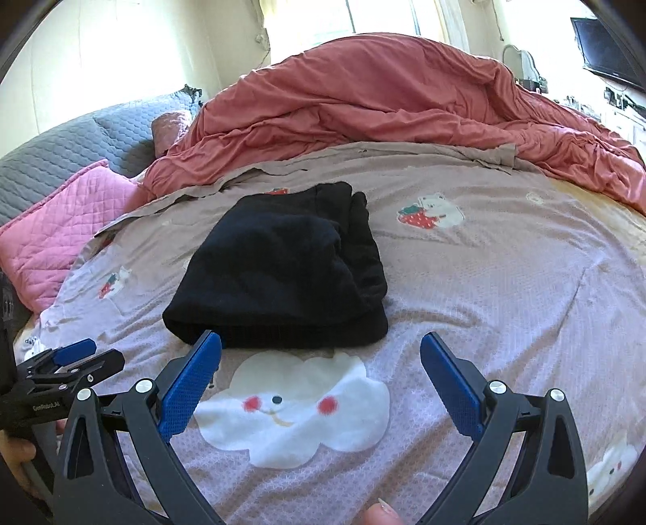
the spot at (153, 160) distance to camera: 1.049 meters.
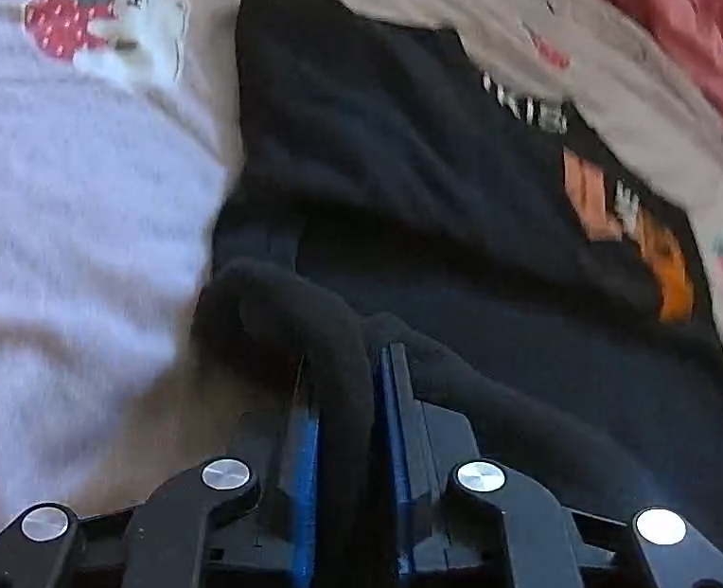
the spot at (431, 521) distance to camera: 0.077 meters.
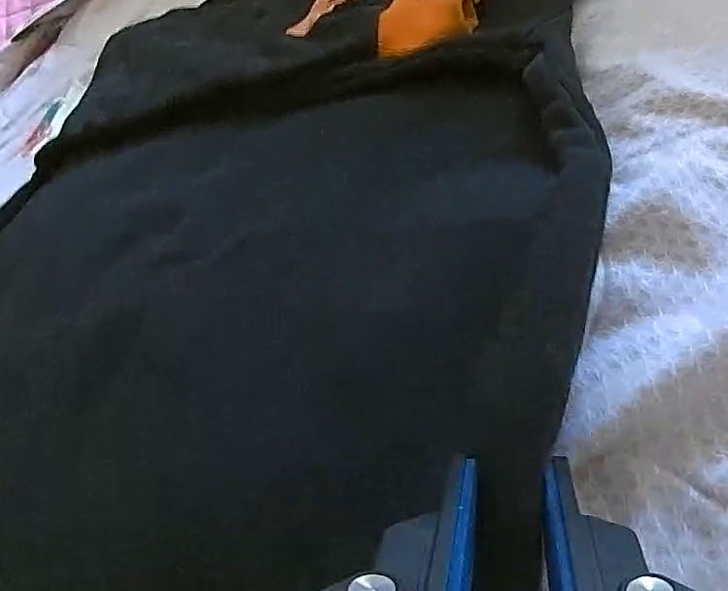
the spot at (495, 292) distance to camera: 0.152 meters.
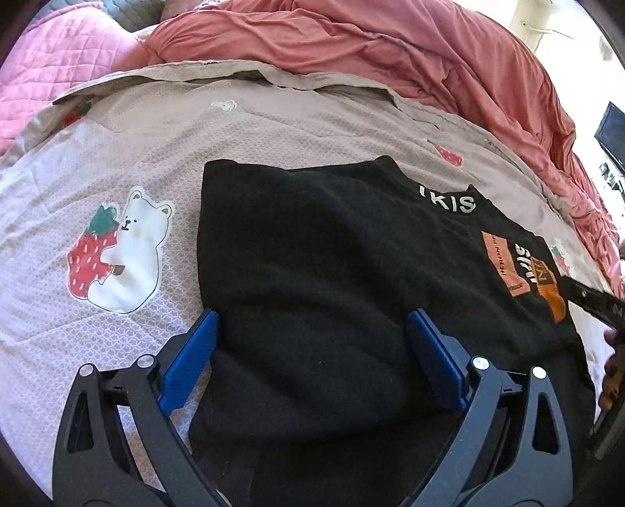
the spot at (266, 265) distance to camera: 0.111 meters.
